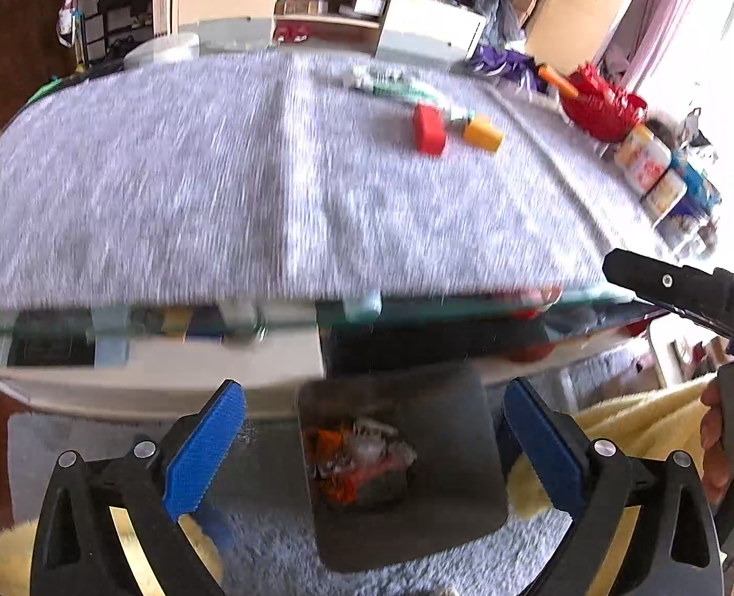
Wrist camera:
The distance between the lens and the desk at x=221, y=191 is 187 mm.
Of the red block at x=428, y=129 and pixel x=644, y=200, the shallower in depth is the red block at x=428, y=129.
From the desk at x=221, y=191 to pixel x=486, y=101 it is 406 mm.
The depth of the bin at x=402, y=477 is 441 mm.
Pixel x=474, y=212 has a depth from the camera of 227 mm.
A string stretched from the red block at x=428, y=129 to the bin at x=402, y=477 would measure 468 mm.
The real-world distance between pixel x=417, y=252 and pixel x=352, y=232 is approximately 41 mm.
